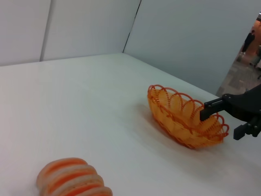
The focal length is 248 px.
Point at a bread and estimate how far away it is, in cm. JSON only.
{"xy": [73, 177], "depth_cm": 23.2}
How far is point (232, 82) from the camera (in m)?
3.95
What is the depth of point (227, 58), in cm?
80.3
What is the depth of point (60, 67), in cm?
56.8
